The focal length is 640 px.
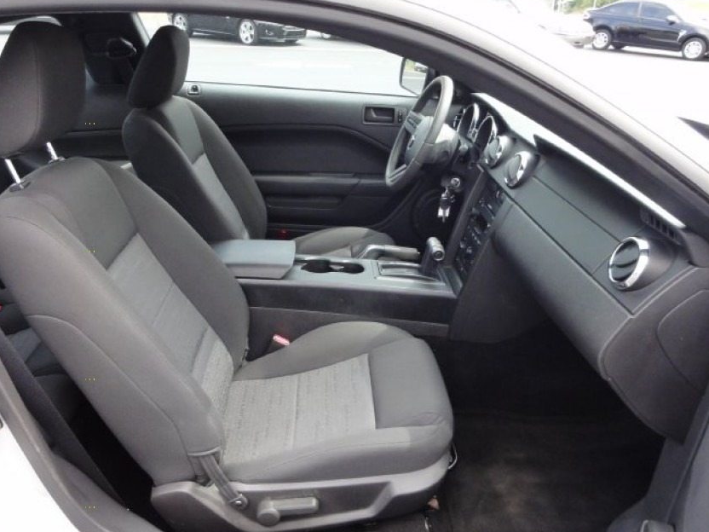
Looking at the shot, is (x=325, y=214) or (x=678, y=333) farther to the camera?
(x=325, y=214)

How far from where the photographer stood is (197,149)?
2572 mm

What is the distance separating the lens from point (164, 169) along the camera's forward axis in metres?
2.30

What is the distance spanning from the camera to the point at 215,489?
136cm

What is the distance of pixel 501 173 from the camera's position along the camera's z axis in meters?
2.05

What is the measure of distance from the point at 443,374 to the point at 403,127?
1151 mm

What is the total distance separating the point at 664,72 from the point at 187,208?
2.40 meters

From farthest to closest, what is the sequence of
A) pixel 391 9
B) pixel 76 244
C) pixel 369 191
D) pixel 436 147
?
pixel 369 191, pixel 436 147, pixel 76 244, pixel 391 9

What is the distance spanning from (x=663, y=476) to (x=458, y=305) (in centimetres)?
99

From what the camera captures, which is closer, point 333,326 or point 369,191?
point 333,326

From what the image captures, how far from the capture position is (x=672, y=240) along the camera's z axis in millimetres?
1141

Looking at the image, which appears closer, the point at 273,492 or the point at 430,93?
the point at 273,492

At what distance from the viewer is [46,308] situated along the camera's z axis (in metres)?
1.16

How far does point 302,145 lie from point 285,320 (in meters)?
1.49

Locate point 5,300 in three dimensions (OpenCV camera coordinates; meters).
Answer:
(-1.17, 0.12, 2.13)

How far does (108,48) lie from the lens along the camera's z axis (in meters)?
3.22

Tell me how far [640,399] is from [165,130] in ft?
5.99

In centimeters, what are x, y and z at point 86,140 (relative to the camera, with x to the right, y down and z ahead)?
(-143, -67, 340)

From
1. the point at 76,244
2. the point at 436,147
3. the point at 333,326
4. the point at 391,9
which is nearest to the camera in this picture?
the point at 391,9

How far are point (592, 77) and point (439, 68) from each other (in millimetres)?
248

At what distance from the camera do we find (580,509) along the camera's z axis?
1.79 meters

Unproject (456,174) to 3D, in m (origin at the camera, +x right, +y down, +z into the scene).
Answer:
(0.41, -0.37, 2.56)

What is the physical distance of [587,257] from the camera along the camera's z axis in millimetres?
1394
